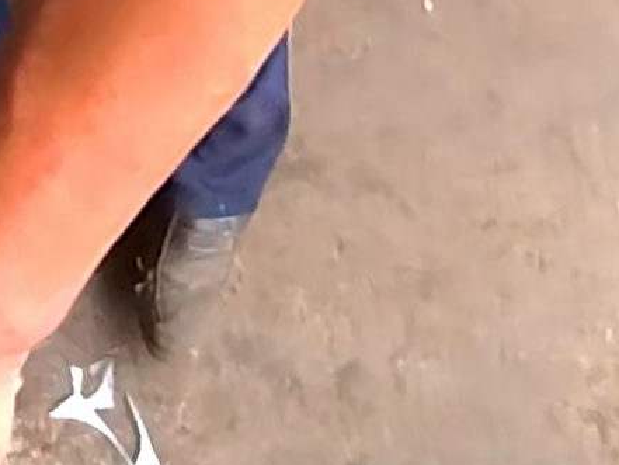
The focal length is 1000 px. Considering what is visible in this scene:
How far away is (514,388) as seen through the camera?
1.052 m

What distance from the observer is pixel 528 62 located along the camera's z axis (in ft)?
3.745

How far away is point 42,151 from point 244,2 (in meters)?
0.070

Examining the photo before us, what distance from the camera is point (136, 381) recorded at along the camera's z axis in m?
1.012

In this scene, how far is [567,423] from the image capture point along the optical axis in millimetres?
1050

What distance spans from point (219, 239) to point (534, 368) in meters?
0.357

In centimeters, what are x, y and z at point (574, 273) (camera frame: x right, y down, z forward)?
(27.7, 4.4, 108.5)

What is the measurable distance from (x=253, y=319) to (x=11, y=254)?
740 millimetres

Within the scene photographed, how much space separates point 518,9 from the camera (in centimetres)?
116.0

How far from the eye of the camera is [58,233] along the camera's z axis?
0.302m

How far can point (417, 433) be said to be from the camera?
103.4 centimetres

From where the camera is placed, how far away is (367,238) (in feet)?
3.524

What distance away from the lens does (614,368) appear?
3.497 ft

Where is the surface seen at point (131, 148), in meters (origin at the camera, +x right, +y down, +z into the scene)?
(-0.052, -0.025, 0.291)

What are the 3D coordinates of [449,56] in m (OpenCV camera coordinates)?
(0.152, -0.191, 1.134)
